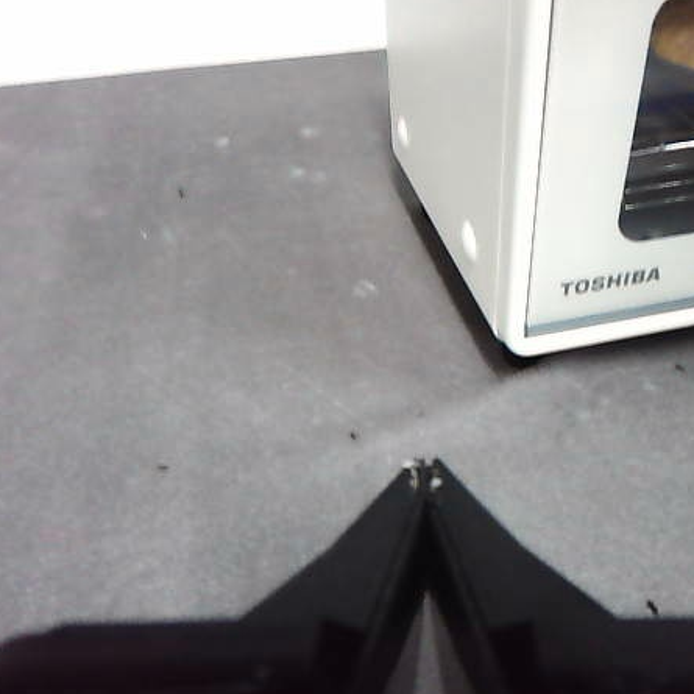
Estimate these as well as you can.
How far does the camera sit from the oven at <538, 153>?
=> 223 mm
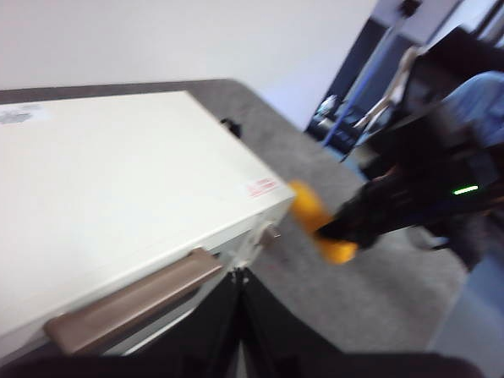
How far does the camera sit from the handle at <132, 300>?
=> 264 mm
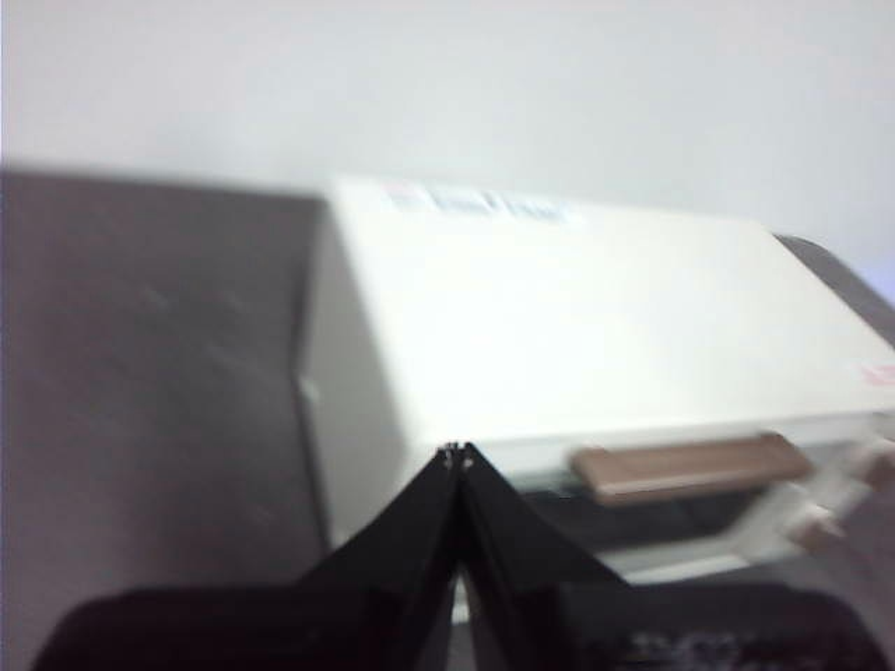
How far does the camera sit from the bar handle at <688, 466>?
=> 309 mm
